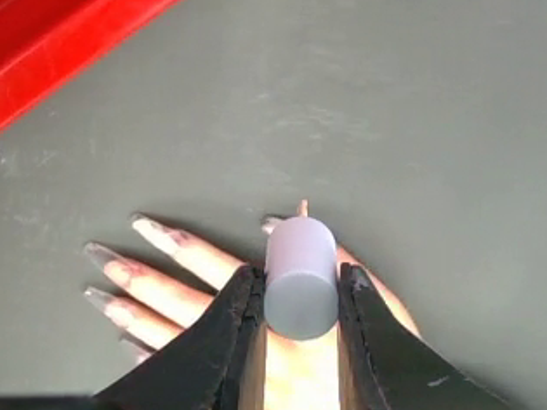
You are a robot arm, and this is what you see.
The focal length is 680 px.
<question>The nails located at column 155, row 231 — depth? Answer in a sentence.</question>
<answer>The camera sees the nails located at column 155, row 231 at a depth of 28.2 centimeters.</answer>
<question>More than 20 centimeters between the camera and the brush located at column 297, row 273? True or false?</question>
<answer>false</answer>
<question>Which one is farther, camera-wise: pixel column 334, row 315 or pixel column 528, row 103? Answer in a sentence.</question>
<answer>Comparing pixel column 334, row 315 with pixel column 528, row 103, the object at greater depth is pixel column 528, row 103.</answer>
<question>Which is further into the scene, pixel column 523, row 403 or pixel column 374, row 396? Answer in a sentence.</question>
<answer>Depth comparison of pixel column 523, row 403 and pixel column 374, row 396: the farther is pixel column 523, row 403.</answer>
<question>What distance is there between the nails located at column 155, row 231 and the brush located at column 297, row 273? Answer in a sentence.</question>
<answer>The direct distance between the nails located at column 155, row 231 and the brush located at column 297, row 273 works out to 15.9 centimeters.</answer>
